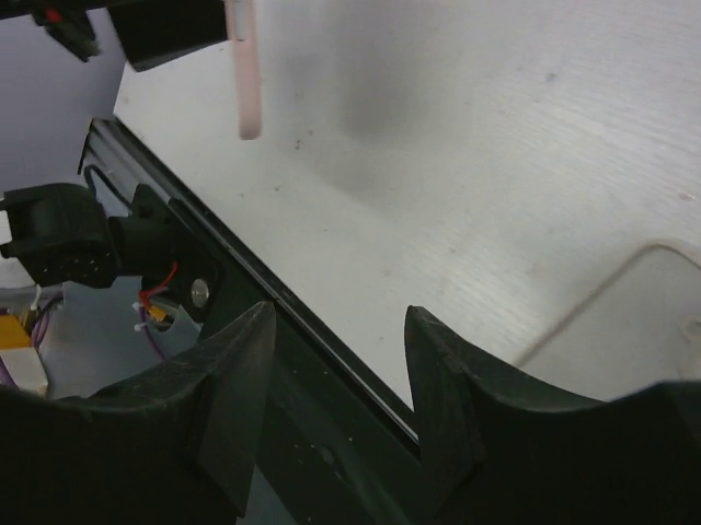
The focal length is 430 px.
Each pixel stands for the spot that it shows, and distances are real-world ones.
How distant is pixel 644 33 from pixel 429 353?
0.707ft

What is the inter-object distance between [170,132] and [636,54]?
0.454m

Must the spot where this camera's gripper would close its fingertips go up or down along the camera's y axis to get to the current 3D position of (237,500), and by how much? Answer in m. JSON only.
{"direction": "down", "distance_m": 0.035}

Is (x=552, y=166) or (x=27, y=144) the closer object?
(x=552, y=166)

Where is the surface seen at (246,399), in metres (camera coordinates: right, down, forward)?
(-0.025, 0.034, 0.105)

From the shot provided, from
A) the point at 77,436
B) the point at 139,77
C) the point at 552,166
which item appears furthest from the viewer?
the point at 139,77

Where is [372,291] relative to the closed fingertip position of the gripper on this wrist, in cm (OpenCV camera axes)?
(2.1, 0.3, 16.5)

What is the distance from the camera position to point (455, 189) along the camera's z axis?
275mm

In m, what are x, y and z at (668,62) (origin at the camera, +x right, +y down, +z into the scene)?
(0.155, -0.096, 0.206)

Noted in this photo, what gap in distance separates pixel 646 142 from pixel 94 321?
0.673m

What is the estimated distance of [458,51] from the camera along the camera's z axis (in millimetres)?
274

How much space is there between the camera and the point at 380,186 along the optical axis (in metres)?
0.311

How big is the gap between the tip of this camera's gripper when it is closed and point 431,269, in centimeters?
14.9

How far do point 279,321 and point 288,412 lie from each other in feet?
0.257

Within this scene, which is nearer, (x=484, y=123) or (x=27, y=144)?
(x=484, y=123)

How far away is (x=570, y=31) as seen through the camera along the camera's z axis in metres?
0.233

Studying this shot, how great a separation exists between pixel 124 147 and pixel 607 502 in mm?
640

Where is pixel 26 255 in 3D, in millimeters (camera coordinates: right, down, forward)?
(-262, -5, 348)

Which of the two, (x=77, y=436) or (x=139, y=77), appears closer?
(x=77, y=436)

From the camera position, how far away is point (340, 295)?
13.16 inches

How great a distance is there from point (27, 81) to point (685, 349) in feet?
2.393

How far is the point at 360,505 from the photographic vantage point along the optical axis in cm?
31.7

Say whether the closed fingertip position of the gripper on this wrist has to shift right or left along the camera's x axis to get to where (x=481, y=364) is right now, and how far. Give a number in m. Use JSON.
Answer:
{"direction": "right", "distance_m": 0.031}

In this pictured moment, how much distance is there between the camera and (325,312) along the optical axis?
343 millimetres

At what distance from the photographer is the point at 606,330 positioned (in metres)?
0.220

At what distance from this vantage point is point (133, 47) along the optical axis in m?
0.259

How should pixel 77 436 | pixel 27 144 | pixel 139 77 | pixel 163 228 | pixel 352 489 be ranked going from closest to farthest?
pixel 77 436 → pixel 352 489 → pixel 163 228 → pixel 139 77 → pixel 27 144
